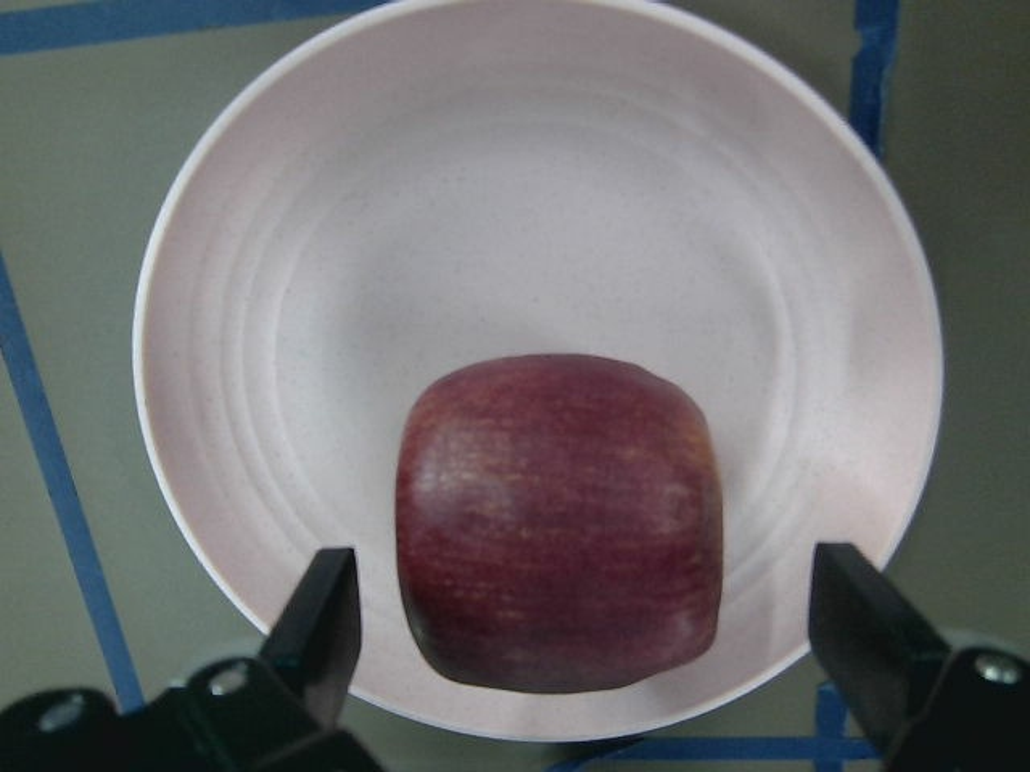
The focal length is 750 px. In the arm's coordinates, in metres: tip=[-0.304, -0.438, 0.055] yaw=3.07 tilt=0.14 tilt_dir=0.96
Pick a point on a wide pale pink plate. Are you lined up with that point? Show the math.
Wide pale pink plate: at (453, 185)
Where the gripper would land: (582, 565)
Gap right in the picture: about -0.033 m
Gap up in the picture: about 0.075 m
Picture right, in the arm's axes = (cos(yaw), sin(yaw)) = (cos(3.07), sin(3.07)) = (-0.997, 0.072)
Picture up, in the arm's axes = (-sin(yaw), cos(yaw)) = (-0.072, -0.997)
Move = gap right * picture right + gap up * picture up = -0.033 * (-0.997, 0.072) + 0.075 * (-0.072, -0.997) = (0.028, -0.077) m
New position = tip + move = (-0.304, -0.438) + (0.028, -0.077) = (-0.276, -0.515) m
Distance to move = sqrt(0.028^2 + (-0.077)^2) = 0.082 m
Lined up (within 0.02 m)? 0.082 >= 0.02, so no
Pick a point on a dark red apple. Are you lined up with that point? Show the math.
Dark red apple: at (559, 497)
Where the gripper would land: (582, 565)
Gap right in the picture: about -0.004 m
Gap up in the picture: about 0.023 m
Picture right, in the arm's axes = (cos(yaw), sin(yaw)) = (cos(3.07), sin(3.07)) = (-0.997, 0.072)
Picture up, in the arm's axes = (-sin(yaw), cos(yaw)) = (-0.072, -0.997)
Move = gap right * picture right + gap up * picture up = -0.004 * (-0.997, 0.072) + 0.023 * (-0.072, -0.997) = (0.002, -0.023) m
New position = tip + move = (-0.304, -0.438) + (0.002, -0.023) = (-0.302, -0.461) m
Distance to move = sqrt(0.002^2 + (-0.023)^2) = 0.023 m
Lined up (within 0.02 m)? 0.023 >= 0.02, so no
